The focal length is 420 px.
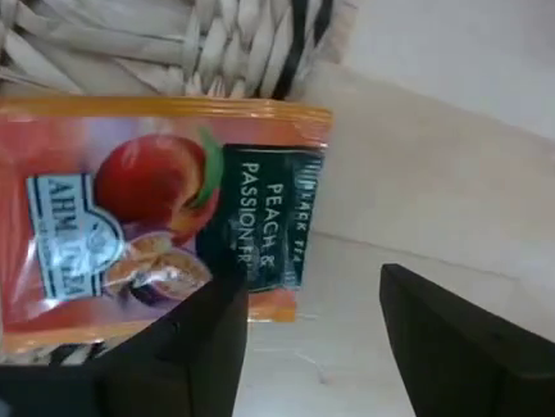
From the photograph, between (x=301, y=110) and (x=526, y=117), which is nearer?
(x=301, y=110)

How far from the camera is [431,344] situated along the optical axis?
3.11 inches

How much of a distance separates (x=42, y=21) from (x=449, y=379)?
0.353 feet

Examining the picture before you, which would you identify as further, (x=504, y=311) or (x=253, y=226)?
(x=504, y=311)

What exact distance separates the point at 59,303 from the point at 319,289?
6.8 cm

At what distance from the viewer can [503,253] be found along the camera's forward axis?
0.418ft

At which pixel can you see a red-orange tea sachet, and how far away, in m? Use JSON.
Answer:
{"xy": [141, 223], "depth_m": 0.091}

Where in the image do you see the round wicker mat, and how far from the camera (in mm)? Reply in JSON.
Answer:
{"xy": [57, 37], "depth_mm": 91}

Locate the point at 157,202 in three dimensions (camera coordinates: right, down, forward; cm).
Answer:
(-2.6, -0.1, 9.0)

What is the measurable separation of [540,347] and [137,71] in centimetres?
9.5

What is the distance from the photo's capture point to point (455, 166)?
4.54 inches

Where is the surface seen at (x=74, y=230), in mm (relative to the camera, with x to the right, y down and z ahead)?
(-43, 5, 88)

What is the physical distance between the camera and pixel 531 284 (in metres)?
0.133

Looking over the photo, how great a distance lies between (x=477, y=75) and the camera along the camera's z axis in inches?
4.24

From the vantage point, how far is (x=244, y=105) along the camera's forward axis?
0.291ft

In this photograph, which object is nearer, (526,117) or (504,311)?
(526,117)

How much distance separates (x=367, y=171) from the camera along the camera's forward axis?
11.2 cm

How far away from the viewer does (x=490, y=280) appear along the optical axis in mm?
130
